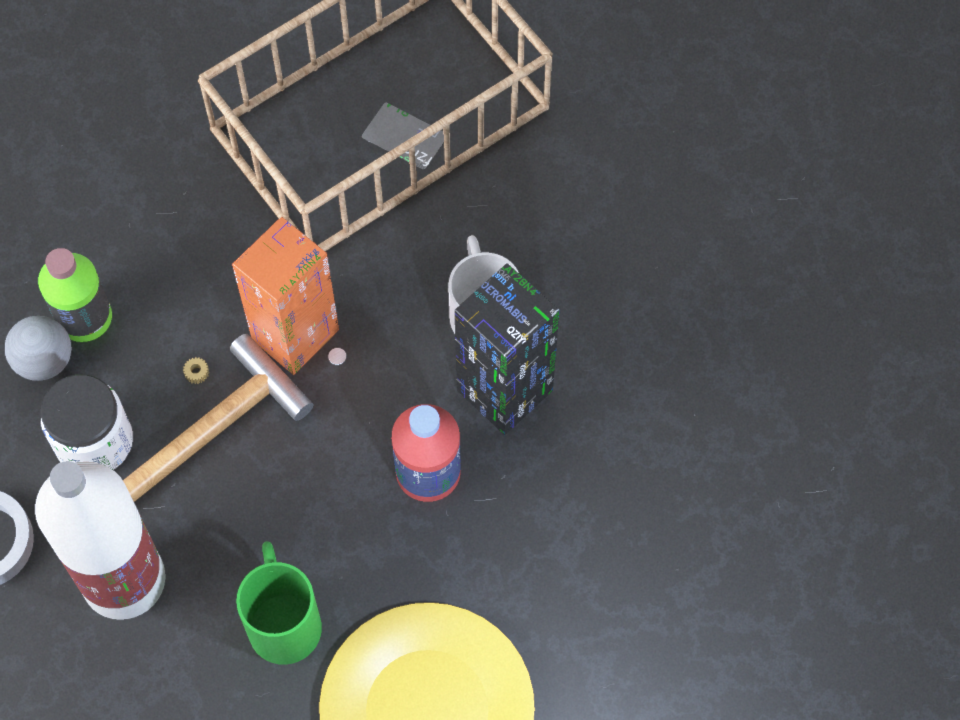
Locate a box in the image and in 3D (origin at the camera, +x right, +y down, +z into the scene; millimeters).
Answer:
[287,295], at (-195, -65, 2017)

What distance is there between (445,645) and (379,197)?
0.51m

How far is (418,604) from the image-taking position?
2058 millimetres

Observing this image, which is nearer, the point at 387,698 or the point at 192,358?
the point at 387,698

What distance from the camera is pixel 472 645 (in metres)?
2.05

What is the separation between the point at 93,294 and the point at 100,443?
0.17 m

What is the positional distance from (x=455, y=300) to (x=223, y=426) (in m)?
0.28

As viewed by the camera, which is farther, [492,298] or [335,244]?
[335,244]

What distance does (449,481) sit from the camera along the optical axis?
2.09m

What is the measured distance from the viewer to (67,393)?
6.787ft

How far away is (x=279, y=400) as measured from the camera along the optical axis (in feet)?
7.04

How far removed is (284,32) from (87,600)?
663mm

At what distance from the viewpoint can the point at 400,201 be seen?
225.5 centimetres

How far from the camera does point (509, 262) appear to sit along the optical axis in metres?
2.14

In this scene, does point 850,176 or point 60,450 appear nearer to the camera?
point 60,450

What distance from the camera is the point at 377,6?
2.31 m

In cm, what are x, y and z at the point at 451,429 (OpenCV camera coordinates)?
(-2.9, 7.1, 203.0)

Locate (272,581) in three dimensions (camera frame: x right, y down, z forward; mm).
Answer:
(-211, 225, 2029)

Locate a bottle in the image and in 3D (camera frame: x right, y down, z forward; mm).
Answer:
(426, 452), at (-54, 94, 2016)
